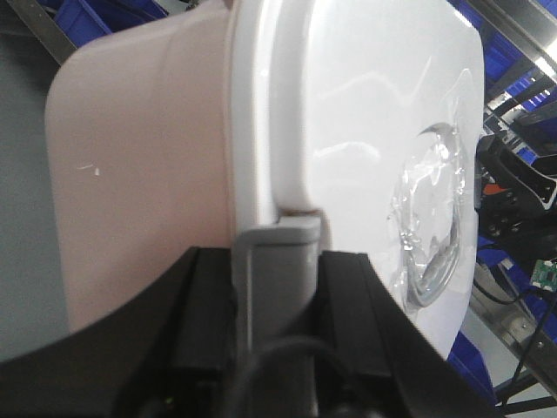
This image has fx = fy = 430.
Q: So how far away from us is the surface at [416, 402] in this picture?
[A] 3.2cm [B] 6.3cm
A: B
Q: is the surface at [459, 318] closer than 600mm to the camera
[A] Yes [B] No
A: A
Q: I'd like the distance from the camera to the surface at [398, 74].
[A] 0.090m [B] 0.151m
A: B
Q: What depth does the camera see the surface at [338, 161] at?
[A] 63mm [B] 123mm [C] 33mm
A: B
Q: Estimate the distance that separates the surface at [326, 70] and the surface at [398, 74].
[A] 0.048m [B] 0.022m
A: A
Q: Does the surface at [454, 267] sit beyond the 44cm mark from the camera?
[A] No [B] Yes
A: A
